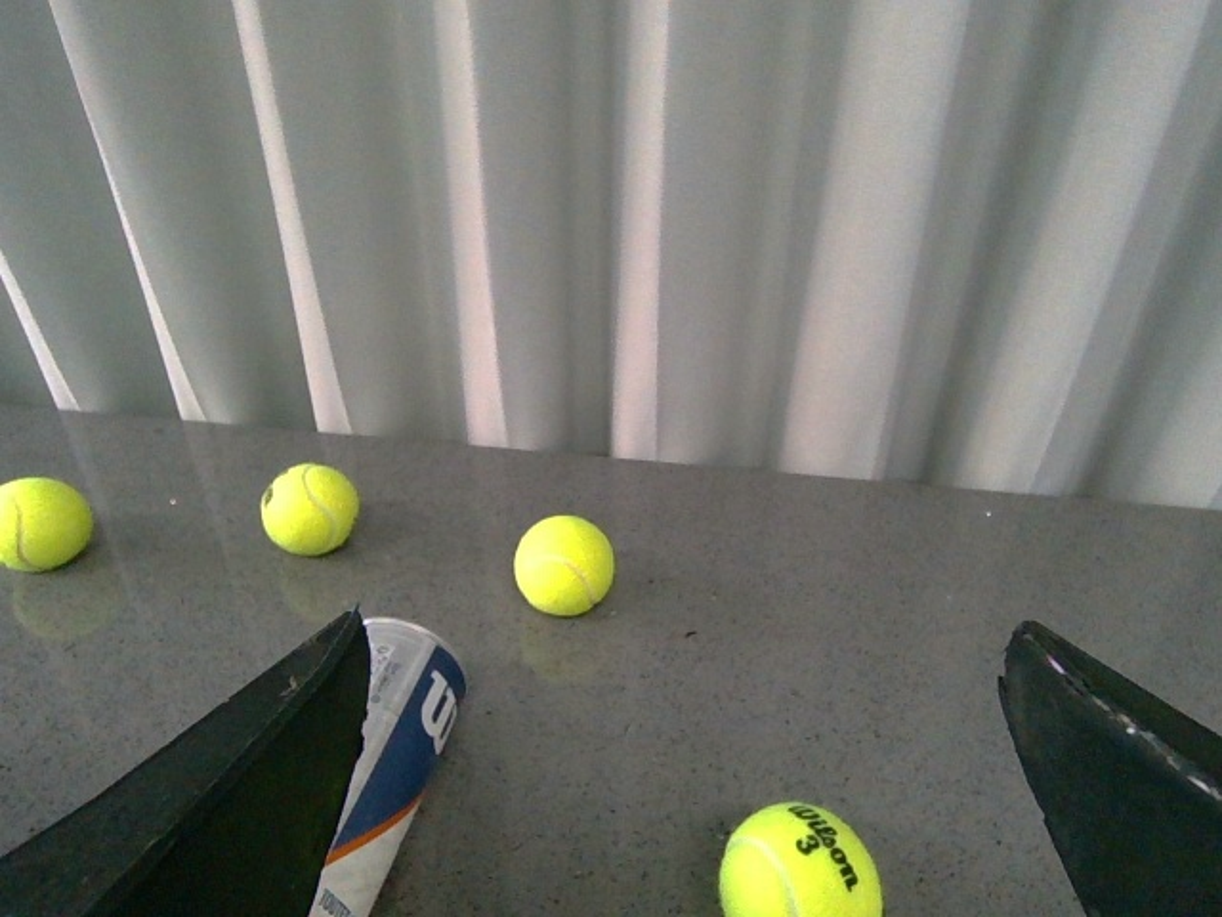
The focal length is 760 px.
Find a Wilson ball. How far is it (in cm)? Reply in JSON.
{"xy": [800, 866], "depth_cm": 29.6}
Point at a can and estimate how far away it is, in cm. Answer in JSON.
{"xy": [392, 763], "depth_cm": 33.8}
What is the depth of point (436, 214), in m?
0.641
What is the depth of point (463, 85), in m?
0.555
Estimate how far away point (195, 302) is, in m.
0.685
